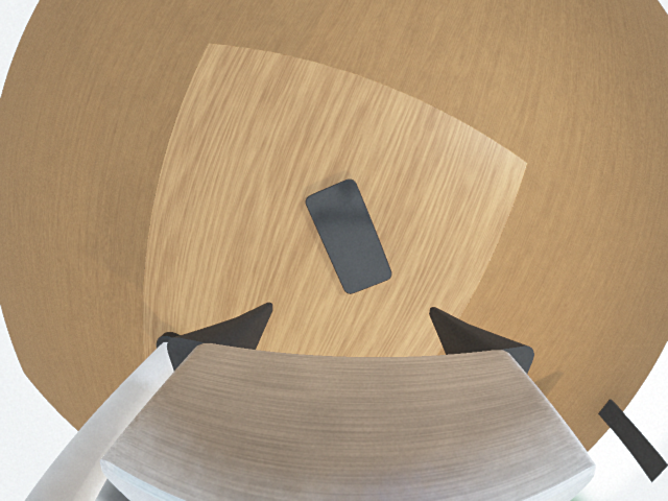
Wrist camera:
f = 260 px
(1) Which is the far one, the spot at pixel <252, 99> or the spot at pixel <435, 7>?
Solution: spot at pixel <435, 7>
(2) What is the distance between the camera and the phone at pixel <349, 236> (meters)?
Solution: 0.359
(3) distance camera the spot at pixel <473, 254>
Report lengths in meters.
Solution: 0.364
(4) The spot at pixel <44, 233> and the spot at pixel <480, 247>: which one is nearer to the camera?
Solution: spot at pixel <480, 247>
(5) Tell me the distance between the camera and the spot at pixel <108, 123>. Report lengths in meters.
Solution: 0.941
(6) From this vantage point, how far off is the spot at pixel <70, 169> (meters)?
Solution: 1.007
